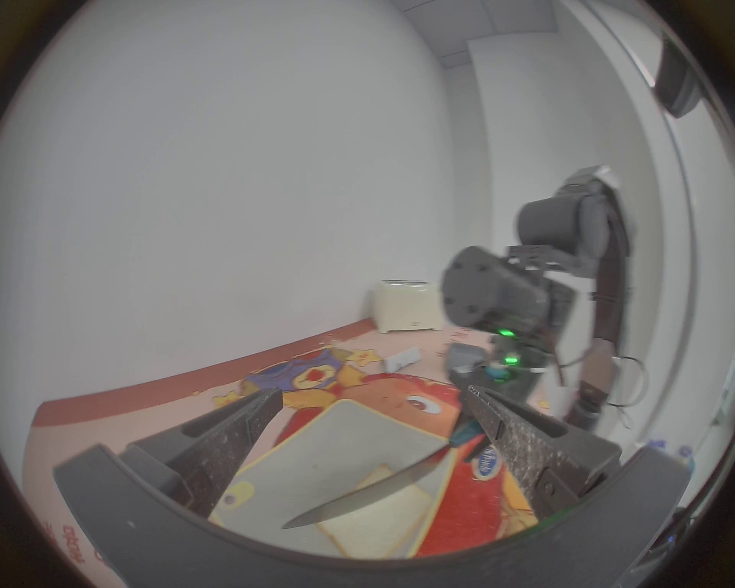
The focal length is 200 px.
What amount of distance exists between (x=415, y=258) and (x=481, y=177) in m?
0.792

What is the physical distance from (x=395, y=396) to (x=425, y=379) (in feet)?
0.286

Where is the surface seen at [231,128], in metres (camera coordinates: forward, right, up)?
(0.315, -0.308, 0.374)

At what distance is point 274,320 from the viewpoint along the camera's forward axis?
480mm

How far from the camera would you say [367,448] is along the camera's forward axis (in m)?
0.222

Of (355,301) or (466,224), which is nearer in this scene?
(355,301)

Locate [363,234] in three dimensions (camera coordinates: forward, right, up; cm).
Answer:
(68.4, -1.2, 20.6)

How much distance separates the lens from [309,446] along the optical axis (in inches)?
8.56

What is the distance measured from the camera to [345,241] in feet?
2.059

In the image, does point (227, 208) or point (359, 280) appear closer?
point (227, 208)

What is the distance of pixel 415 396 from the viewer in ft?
1.093

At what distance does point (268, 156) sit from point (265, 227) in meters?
0.182

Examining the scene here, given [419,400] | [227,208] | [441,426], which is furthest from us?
[227,208]

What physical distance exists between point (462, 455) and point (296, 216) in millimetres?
592

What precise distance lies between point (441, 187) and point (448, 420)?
1.259 m

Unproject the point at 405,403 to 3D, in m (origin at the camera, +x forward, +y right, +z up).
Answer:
(0.313, 0.066, -0.187)

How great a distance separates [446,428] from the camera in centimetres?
25.3

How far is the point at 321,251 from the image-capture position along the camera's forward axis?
22.30 inches

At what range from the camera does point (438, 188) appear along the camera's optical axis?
1.078 meters

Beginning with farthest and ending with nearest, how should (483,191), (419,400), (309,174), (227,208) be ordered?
(483,191)
(309,174)
(227,208)
(419,400)

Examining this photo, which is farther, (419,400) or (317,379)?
(317,379)

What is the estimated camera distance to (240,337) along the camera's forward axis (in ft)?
1.362

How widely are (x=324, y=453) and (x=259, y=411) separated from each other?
0.659 ft
